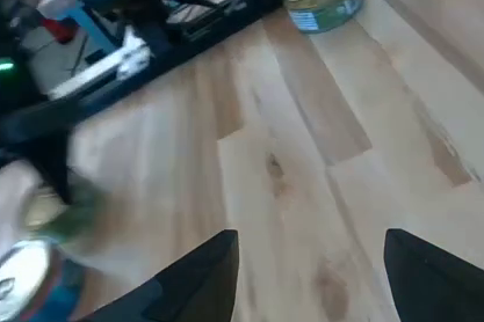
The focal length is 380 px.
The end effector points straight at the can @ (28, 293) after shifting 21.5 cm left and 13.1 cm down.
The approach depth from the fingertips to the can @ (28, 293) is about 15.4 cm.
